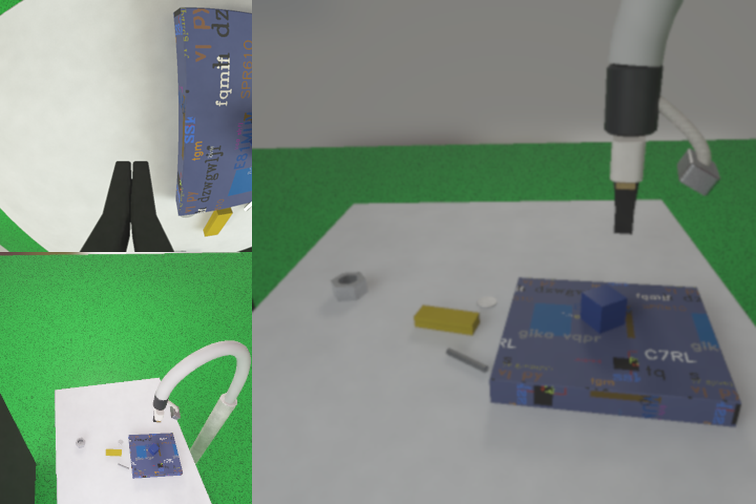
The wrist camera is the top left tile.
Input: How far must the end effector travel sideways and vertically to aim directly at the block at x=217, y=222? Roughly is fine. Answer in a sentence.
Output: The lateral and vertical move bringing the gripper in line with the block at x=217, y=222 is 125 millimeters to the right and 169 millimeters down.
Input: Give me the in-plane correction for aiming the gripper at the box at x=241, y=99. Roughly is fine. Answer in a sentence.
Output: To face the box at x=241, y=99 head-on, the hand should translate 83 millimeters to the right and 27 millimeters up.
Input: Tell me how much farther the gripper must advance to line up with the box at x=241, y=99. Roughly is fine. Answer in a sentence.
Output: The gripper's remaining advance to be level with the box at x=241, y=99 is 49 millimeters.
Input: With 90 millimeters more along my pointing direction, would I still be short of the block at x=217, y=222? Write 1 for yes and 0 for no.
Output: 0
